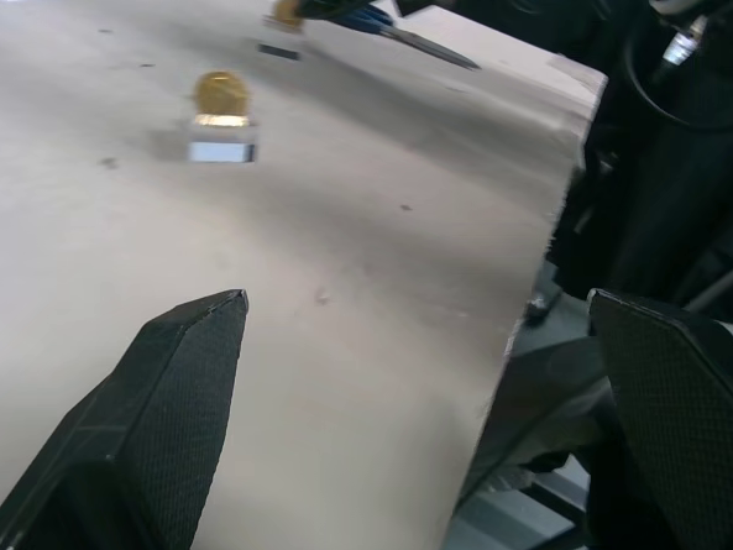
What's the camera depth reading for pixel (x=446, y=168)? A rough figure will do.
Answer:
29 centimetres
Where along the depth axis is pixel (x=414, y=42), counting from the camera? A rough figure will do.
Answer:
48 centimetres
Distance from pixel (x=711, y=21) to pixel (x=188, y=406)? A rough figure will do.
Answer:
38 centimetres
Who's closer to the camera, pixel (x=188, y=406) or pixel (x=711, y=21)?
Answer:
Pixel (x=188, y=406)
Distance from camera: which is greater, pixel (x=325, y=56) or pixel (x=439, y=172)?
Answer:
Pixel (x=325, y=56)
